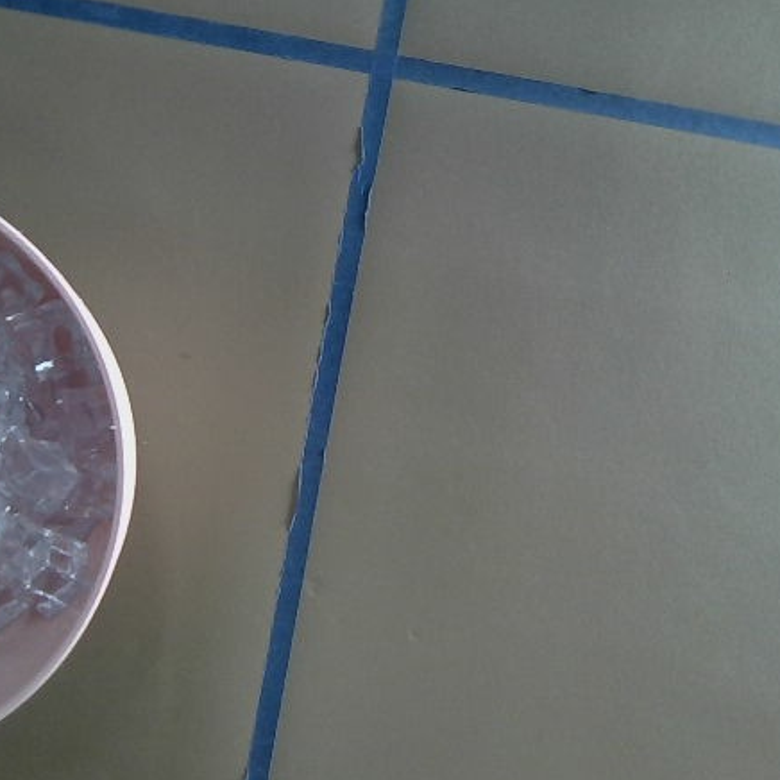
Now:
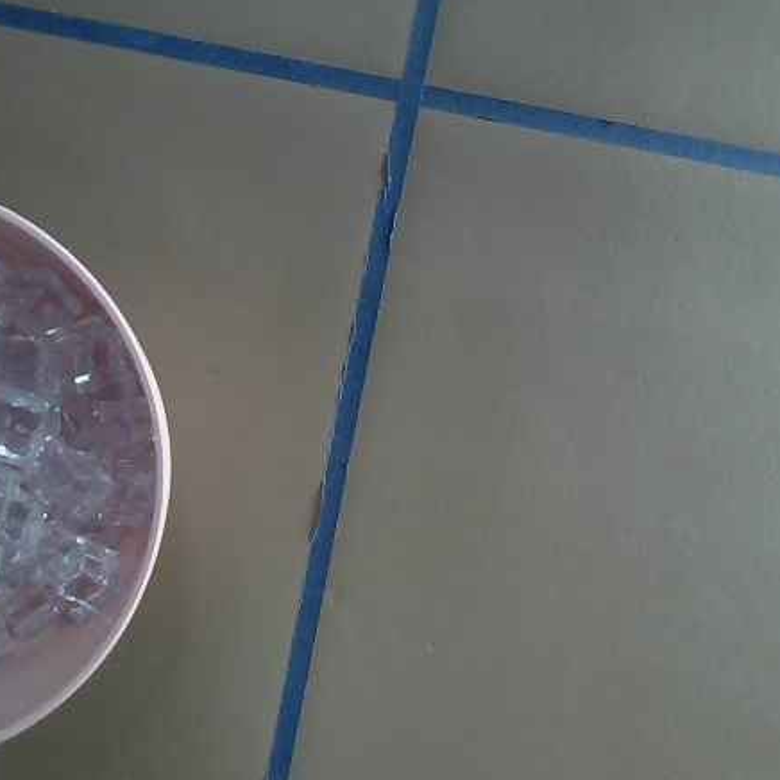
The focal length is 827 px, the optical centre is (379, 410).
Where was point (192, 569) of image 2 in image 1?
[166, 560]
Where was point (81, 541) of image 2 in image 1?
[47, 534]
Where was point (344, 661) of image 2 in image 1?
[324, 651]
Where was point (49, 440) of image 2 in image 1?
[11, 431]
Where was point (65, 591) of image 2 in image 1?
[32, 585]
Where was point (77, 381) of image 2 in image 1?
[38, 369]
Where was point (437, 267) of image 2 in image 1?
[414, 245]
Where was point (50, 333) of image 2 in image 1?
[10, 319]
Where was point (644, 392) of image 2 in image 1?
[630, 372]
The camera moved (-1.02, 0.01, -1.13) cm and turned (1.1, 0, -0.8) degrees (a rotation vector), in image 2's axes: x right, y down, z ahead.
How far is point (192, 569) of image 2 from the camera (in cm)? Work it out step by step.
Match in image 1: (166, 560)
Lens distortion: small
Without the rotation = (166, 560) rotated by (-1.1, 0, 0.8) degrees = (163, 573)
Shift in x = 163 - 192 = -29 px
Pixels from centre = 163 - 379 = -216 px
Depth = (focal length × move right - pixels from centre × move ahead) / shift = (827 × (-1.02) - (-216) × (-1.13)) / (-29) = (-843.54 - 244.08) / (-29) = -1087.62 / (-29) = 37.5 cm
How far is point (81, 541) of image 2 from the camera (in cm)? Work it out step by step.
Match in image 1: (47, 534)
Lens distortion: small
Without the rotation = (47, 534) rotated by (-1.1, 0, 0.8) degrees = (44, 546)
Shift in x = 44 - 81 = -37 px
Pixels from centre = 44 - 379 = -335 px
Depth = (focal length × move right - pixels from centre × move ahead) / shift = (827 × (-1.02) - (-335) × (-1.13)) / (-37) = (-843.54 - 378.55) / (-37) = -1222.09 / (-37) = 33.0 cm
